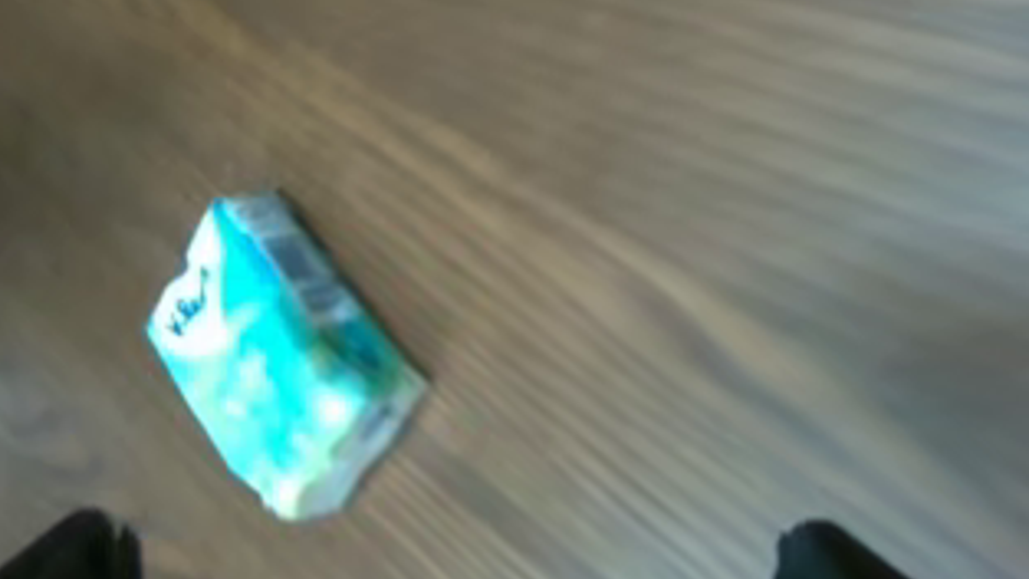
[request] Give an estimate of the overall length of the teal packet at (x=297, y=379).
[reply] ~7.7 cm
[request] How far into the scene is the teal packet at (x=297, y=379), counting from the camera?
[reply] ~26.2 cm
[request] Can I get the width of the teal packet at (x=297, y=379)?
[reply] ~5.5 cm
